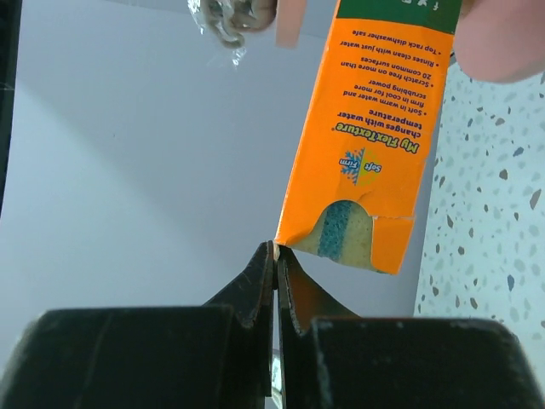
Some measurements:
Operator: What depth does the camera see pixel <392, 256> at?
Robot: 0.124 m
Operator: Where along the depth axis is pixel <101, 226>, counting from the camera?
Robot: 0.732 m
Operator: Of pixel <318, 54> and pixel <345, 80>, which one is farther from the camera?
Robot: Pixel <318, 54>
Operator: Along the viewing direction, how far away is pixel <28, 52>?
Robot: 0.718 m
